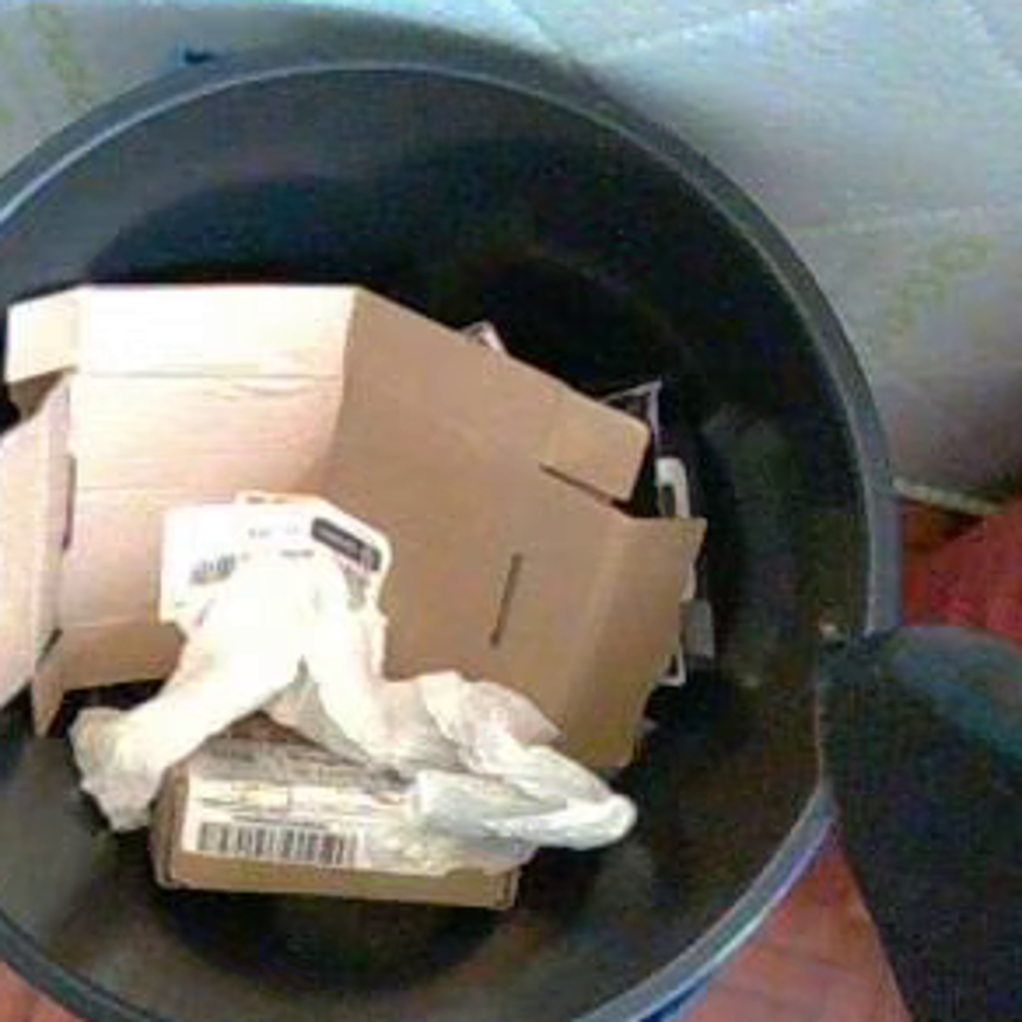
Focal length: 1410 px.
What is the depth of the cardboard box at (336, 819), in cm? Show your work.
Physical size ≈ 4.7 cm
Edges: (331, 894), (340, 761)
Apparent size = sqrt((340 - 331)^2 + (894 - 761)^2) = 133 px
Depth = focal length * physical size / apparent size = 1410 * 4.7 / 133 = 49.8 cm
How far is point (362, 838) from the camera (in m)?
0.493
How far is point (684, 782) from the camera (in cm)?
46.0
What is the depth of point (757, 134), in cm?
41.8
